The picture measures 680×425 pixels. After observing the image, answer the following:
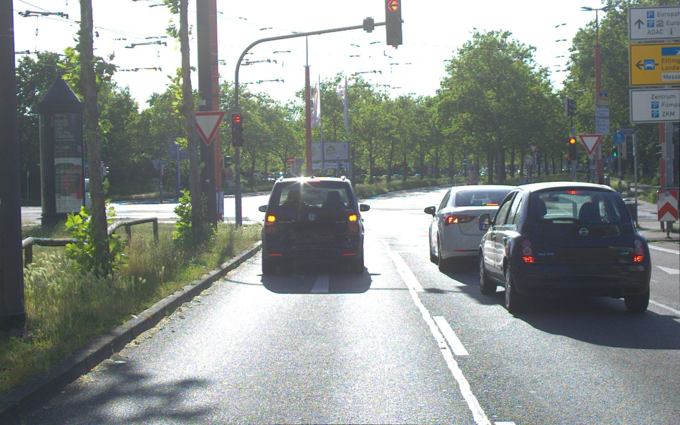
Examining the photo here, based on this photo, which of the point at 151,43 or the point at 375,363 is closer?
the point at 375,363

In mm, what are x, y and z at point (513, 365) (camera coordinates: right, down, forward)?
(1473, 1308, 10162)

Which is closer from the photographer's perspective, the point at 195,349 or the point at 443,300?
the point at 195,349

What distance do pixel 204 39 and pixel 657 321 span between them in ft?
43.1

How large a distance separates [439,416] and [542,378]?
1.71 meters

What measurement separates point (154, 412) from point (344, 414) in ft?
4.12

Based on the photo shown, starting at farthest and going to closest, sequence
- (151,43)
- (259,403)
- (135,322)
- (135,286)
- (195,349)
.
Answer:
1. (151,43)
2. (135,286)
3. (135,322)
4. (195,349)
5. (259,403)

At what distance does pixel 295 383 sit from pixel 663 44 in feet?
88.6

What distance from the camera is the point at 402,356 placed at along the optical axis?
10840 millimetres

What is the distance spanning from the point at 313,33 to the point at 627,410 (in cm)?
2213

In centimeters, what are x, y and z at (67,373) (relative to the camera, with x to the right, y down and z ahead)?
(-197, 120, 885)

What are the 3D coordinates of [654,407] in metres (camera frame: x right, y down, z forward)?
(2.19, 1.37, 8.39)

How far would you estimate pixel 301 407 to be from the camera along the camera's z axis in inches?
325

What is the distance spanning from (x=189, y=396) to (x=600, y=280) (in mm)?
6420

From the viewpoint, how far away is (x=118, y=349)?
10.5 meters

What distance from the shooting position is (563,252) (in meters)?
13.7

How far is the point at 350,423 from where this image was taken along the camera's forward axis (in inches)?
305

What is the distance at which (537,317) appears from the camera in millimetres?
13596

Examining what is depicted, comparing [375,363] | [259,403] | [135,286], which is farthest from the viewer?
[135,286]

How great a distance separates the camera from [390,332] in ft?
40.9

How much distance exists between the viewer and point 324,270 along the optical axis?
21.0m

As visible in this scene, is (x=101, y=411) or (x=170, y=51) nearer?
(x=101, y=411)

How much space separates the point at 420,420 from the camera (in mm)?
7923
